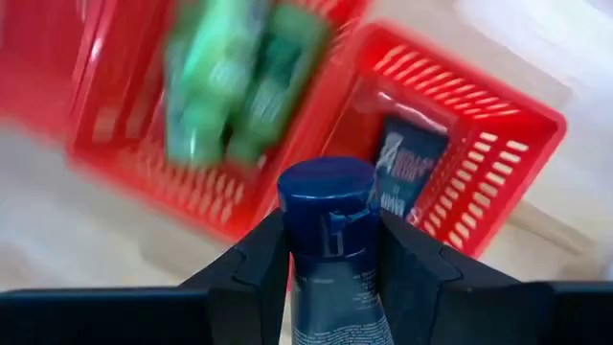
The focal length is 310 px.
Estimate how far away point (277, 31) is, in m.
0.174
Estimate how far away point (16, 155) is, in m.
0.228
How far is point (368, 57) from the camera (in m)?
0.186
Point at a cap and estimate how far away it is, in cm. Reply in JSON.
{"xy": [327, 186], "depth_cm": 8.2}
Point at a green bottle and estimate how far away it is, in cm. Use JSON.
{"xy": [297, 37], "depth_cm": 17.5}
